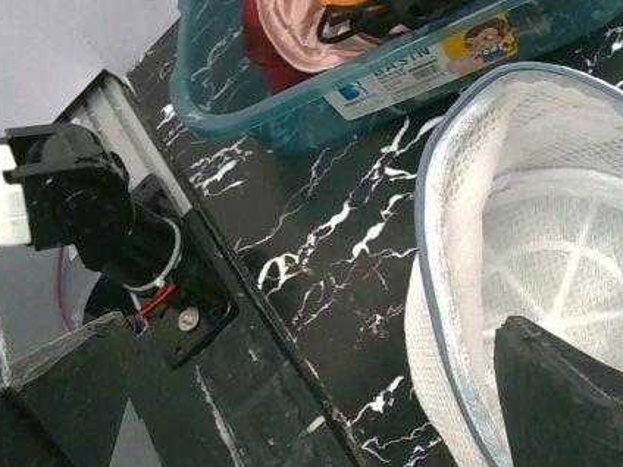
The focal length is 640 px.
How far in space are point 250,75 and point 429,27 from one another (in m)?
0.258

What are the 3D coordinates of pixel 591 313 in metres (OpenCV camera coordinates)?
(0.147, 0.042, 0.325)

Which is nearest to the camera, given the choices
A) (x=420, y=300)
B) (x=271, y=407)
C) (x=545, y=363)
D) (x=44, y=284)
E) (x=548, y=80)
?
(x=545, y=363)

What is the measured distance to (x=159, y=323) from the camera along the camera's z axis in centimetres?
50.6

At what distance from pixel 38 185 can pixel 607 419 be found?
39.6cm

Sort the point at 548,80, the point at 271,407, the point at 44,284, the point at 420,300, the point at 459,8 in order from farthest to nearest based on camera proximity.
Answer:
1. the point at 44,284
2. the point at 271,407
3. the point at 459,8
4. the point at 420,300
5. the point at 548,80

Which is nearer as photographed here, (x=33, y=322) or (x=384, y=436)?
(x=384, y=436)

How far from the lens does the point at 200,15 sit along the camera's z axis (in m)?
0.594

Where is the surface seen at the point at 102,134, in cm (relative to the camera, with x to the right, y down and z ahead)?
(-22.3, -10.6, 69.7)

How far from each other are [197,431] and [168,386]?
1.95 inches

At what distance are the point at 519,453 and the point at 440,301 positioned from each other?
0.348 ft

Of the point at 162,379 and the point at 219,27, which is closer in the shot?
the point at 162,379

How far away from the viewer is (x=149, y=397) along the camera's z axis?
48.3cm

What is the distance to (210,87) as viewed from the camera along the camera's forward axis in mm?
619

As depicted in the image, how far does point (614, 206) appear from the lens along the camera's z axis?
325mm

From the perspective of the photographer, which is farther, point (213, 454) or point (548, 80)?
point (213, 454)

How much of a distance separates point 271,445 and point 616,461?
13.64 inches

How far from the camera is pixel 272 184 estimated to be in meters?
0.512

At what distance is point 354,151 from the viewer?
47.6cm

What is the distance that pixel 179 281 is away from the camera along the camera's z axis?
0.510 m

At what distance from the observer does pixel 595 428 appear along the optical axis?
0.292ft

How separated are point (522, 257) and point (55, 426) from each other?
0.287 m

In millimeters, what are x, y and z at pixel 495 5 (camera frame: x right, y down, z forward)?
(102, -126, 349)
